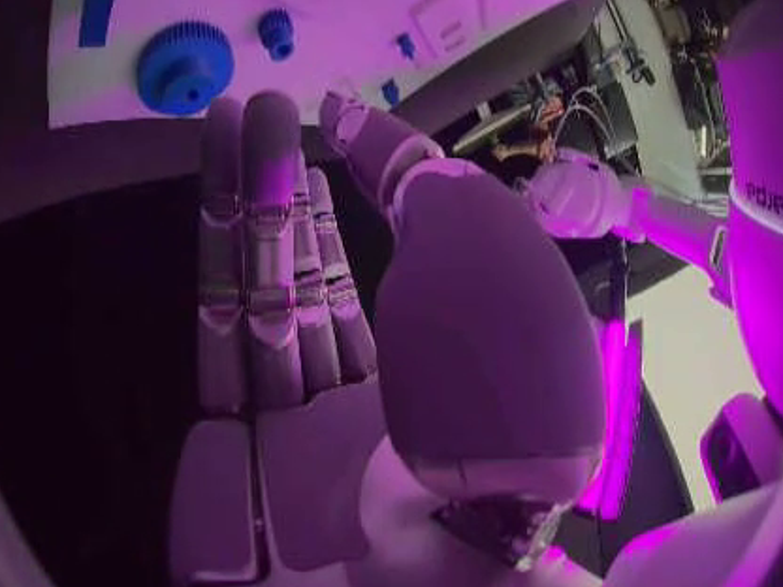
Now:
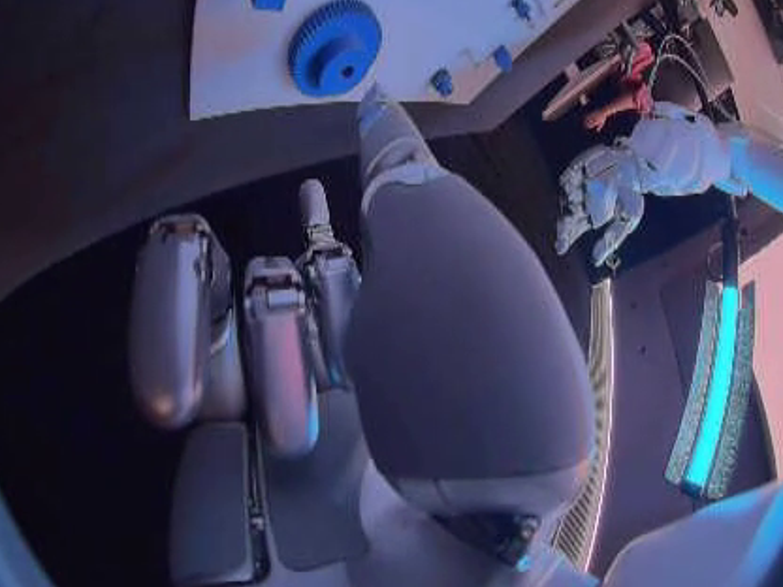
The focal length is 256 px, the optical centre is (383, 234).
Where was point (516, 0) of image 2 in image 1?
[401, 38]
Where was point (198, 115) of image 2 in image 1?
[54, 125]
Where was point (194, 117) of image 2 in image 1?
[52, 127]
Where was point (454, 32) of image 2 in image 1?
[326, 63]
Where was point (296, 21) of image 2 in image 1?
[142, 42]
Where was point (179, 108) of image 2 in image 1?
[39, 116]
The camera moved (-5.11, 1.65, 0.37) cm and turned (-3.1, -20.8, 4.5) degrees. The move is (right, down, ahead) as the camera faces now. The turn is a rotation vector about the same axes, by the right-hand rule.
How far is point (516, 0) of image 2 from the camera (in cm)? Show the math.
Match in image 1: (401, 38)
Lens distortion: too large to triangulate
Estimated depth ≈ 19.1 cm
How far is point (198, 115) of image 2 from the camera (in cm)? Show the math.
Match in image 1: (54, 125)
Lens distortion: too large to triangulate
Estimated depth ≈ 13.3 cm
